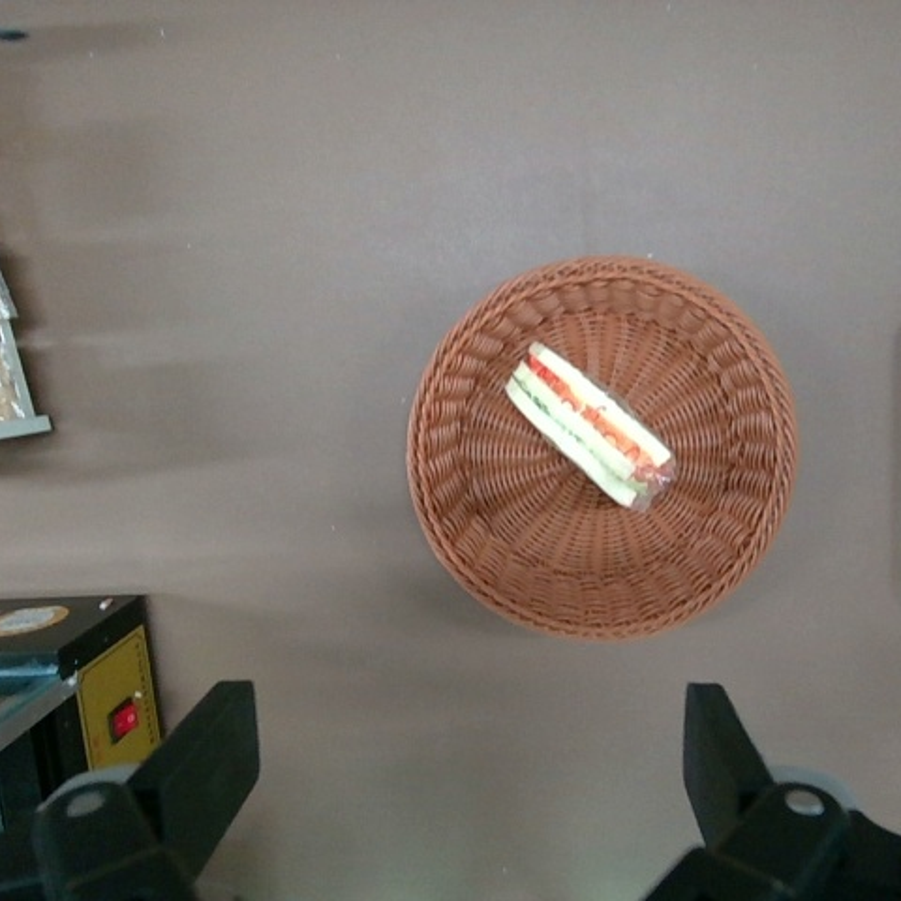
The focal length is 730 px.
Was the camera aimed too far right to have the sandwich centred?
no

Could the gripper sweep through the whole right half of the photo and hit the sandwich?
yes

